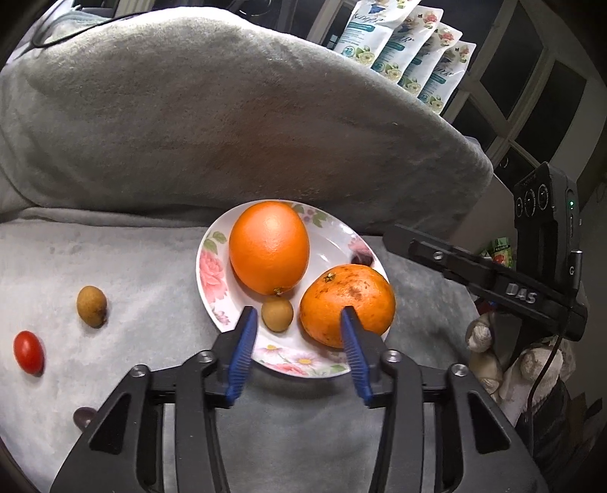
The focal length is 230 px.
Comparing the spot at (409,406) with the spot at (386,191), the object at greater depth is the spot at (386,191).
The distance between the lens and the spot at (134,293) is 6.0 in.
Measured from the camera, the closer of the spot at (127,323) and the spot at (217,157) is the spot at (127,323).
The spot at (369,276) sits 6.3 in from the camera.
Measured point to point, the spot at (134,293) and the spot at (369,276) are 7.3 in apart.
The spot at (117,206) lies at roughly 7.2 in from the camera.
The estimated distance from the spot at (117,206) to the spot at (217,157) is 4.8 in.
